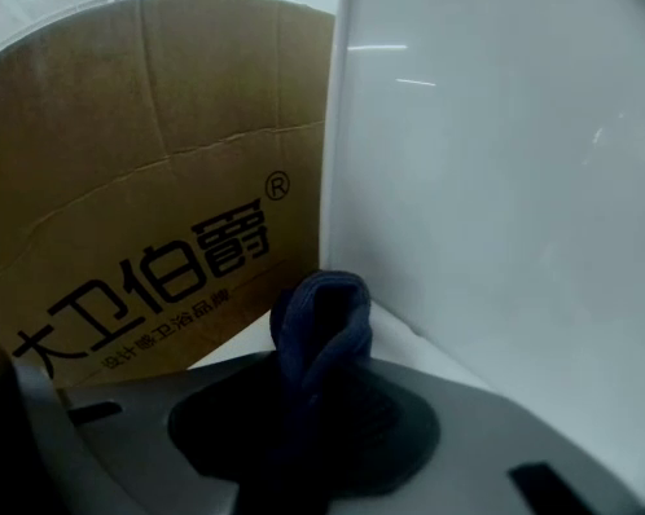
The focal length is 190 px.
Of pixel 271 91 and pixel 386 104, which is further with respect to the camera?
pixel 271 91

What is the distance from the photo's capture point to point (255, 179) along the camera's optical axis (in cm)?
19.8

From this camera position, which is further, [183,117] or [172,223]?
[172,223]

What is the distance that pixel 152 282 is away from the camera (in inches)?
6.37

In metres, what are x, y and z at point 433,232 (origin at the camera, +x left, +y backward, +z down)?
(-0.060, -0.100, -0.014)

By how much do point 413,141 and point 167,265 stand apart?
9.12 inches

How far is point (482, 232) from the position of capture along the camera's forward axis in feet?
0.274

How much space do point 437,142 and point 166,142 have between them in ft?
0.617

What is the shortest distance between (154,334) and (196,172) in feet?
0.665

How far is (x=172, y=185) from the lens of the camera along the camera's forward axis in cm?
14.0

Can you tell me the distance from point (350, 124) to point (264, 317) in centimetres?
14.9

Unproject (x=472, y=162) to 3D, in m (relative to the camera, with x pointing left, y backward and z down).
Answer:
(-0.067, -0.071, -0.042)

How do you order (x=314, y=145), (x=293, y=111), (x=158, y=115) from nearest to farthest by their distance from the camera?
(x=158, y=115) < (x=293, y=111) < (x=314, y=145)

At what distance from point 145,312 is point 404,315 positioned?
0.864 ft

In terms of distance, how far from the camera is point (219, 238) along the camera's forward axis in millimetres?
201

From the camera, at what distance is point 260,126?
169 millimetres

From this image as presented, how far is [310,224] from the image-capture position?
29.9cm

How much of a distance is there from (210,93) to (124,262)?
0.172m

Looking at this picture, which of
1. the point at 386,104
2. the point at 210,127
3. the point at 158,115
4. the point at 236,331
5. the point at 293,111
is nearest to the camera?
the point at 386,104

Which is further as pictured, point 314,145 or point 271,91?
point 314,145

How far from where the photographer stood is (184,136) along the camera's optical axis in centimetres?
12.6

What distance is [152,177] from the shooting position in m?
0.123

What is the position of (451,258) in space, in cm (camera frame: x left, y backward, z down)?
(-7.2, -10.0, 0.0)
